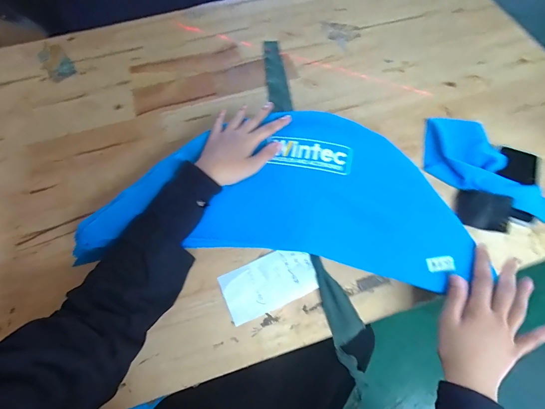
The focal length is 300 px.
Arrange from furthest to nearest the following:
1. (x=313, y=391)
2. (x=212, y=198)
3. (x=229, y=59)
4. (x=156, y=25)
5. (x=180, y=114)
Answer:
1. (x=156, y=25)
2. (x=229, y=59)
3. (x=180, y=114)
4. (x=313, y=391)
5. (x=212, y=198)

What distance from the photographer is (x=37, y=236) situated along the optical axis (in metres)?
0.48

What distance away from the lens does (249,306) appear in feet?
1.42

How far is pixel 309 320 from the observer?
1.387 ft

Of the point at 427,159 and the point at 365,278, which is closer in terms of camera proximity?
the point at 365,278

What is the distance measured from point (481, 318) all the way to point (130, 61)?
30.79 inches

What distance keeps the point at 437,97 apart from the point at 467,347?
0.47 m

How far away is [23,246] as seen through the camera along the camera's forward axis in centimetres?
47.2

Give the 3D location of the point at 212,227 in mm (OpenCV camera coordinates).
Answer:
(-86, 33, 427)

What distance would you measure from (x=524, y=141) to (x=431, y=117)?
176mm

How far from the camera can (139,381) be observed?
1.284 ft

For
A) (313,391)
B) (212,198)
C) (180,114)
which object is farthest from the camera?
(180,114)

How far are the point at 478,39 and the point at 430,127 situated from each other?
279mm

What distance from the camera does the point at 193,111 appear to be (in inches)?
22.99

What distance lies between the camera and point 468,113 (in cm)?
58.5

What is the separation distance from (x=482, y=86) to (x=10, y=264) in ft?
2.98

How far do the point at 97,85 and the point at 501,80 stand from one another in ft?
2.73

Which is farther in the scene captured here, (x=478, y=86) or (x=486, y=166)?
(x=478, y=86)

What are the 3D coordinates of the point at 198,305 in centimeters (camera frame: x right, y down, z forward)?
(-10.8, 14.7, 43.4)

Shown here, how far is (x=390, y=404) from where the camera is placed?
1.01m

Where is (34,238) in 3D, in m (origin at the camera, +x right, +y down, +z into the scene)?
(-0.384, 0.054, 0.479)

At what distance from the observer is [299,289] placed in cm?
43.6

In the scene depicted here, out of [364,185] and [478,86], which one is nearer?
[364,185]
